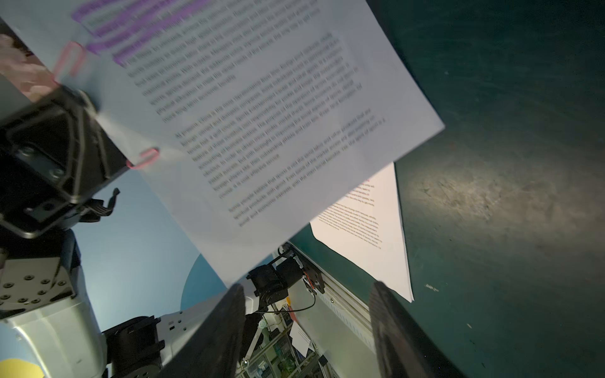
* **Image-frame vertical shift to point the jaws at the red paperclip at (150, 155):** up
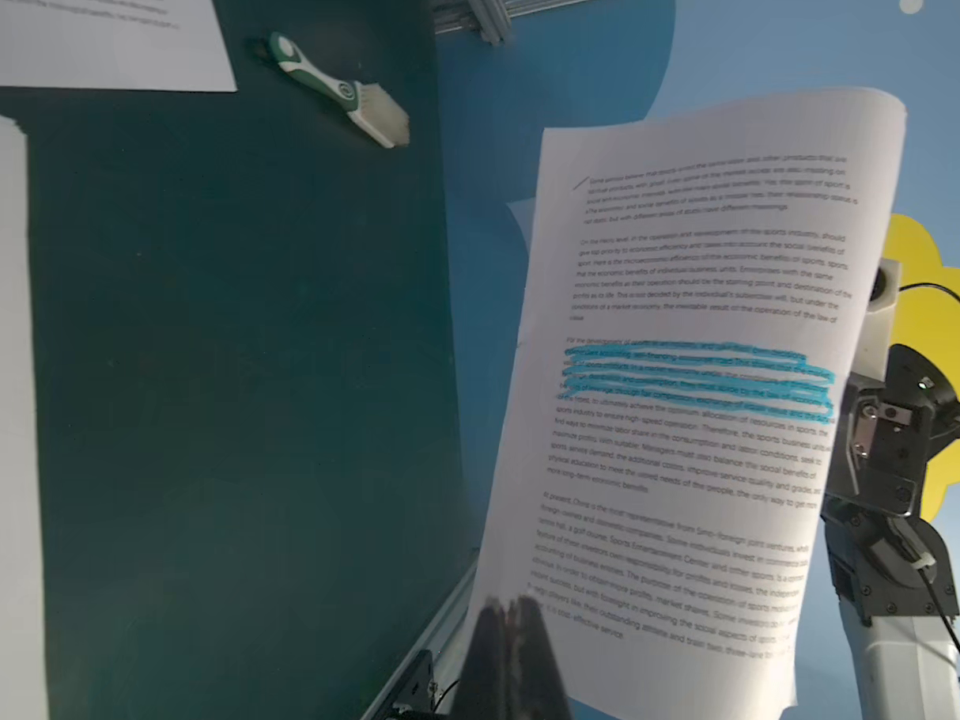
* **Image-frame vertical shift to point the jaws at the small brush:** up
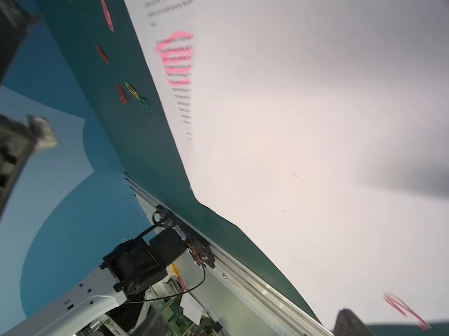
* **Image-frame vertical shift to point the jaws at the red paperclip at (109, 20):** up
